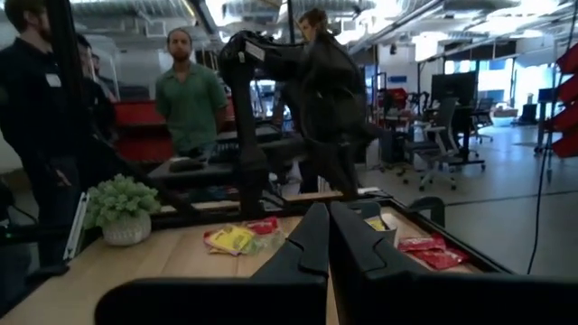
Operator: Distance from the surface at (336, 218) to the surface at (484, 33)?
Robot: About 5.89 meters.
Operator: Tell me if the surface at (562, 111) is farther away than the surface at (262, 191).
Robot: Yes.
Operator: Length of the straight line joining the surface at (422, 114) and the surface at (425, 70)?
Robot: About 1.07 meters.
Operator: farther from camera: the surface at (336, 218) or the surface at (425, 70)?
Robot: The surface at (425, 70).
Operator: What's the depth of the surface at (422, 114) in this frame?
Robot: About 4.32 meters.
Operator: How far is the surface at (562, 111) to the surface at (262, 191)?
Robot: About 4.07 meters.
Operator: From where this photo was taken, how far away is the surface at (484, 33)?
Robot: About 4.64 meters.
